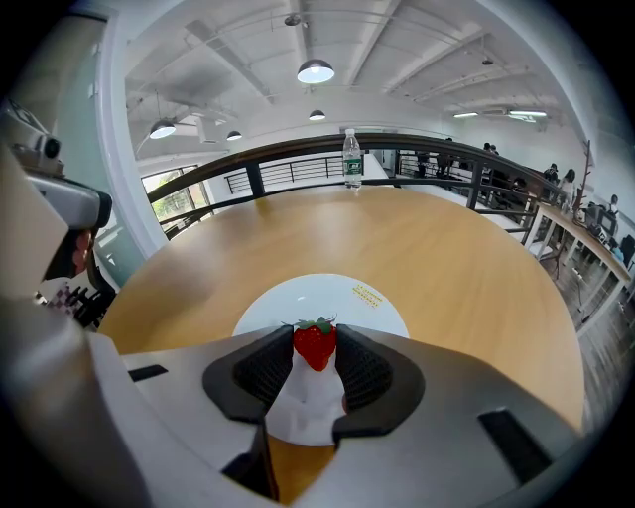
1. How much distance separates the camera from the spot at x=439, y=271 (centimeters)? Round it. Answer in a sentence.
From where the picture was taken, the spot at x=439, y=271 is about 17 centimeters away.
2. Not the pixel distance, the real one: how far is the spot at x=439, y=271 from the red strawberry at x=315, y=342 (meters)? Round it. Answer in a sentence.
The vector from the spot at x=439, y=271 to the red strawberry at x=315, y=342 has a length of 0.18 meters.
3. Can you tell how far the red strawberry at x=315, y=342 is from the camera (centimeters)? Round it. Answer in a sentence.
The depth of the red strawberry at x=315, y=342 is 10 centimeters.
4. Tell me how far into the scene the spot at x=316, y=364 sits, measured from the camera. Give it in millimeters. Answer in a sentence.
Relative to the camera, the spot at x=316, y=364 sits at a depth of 100 millimeters.
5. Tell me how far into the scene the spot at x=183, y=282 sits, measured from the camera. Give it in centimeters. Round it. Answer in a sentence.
The distance between the lens and the spot at x=183, y=282 is 21 centimeters.
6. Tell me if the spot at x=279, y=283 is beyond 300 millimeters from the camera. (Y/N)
N.
